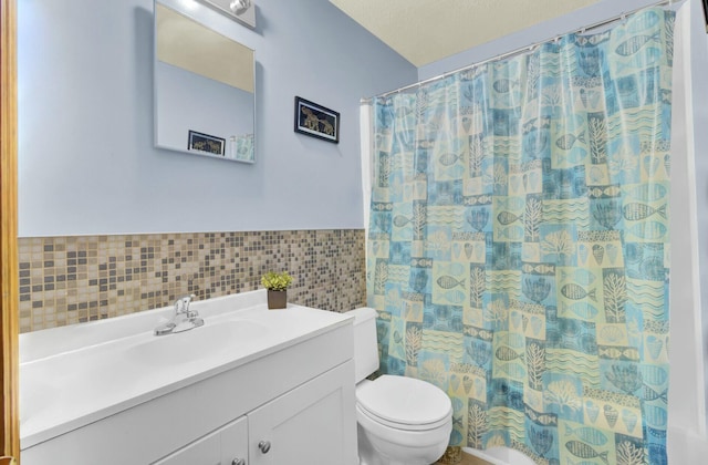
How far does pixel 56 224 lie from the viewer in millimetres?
960

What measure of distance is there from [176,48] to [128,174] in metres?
0.52

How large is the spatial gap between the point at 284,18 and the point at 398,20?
0.80 meters

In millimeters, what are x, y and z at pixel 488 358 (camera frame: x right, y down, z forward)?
(690, 645, 1631)

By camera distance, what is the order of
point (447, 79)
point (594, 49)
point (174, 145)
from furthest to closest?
1. point (447, 79)
2. point (594, 49)
3. point (174, 145)

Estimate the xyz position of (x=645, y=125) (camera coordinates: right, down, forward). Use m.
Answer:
(1.21, -0.44, 1.31)

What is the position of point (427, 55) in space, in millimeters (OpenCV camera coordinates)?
(567, -1359, 2447)

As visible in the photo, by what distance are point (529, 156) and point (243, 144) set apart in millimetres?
1359

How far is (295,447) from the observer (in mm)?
1030

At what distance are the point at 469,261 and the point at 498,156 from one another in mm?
571

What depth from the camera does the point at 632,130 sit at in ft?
4.42

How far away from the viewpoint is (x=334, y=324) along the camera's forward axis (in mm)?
1179

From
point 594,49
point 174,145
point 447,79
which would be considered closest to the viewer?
point 174,145

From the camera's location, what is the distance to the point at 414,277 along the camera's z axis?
188 centimetres

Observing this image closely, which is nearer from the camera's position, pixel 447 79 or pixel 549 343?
pixel 549 343

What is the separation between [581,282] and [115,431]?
1736 mm

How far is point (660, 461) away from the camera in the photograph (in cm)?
127

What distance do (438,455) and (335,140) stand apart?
5.58 ft

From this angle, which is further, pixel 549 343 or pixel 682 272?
pixel 549 343

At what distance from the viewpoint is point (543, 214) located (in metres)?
1.53

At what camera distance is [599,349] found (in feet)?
4.66

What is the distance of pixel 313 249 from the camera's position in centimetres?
175

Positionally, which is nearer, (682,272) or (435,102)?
(682,272)
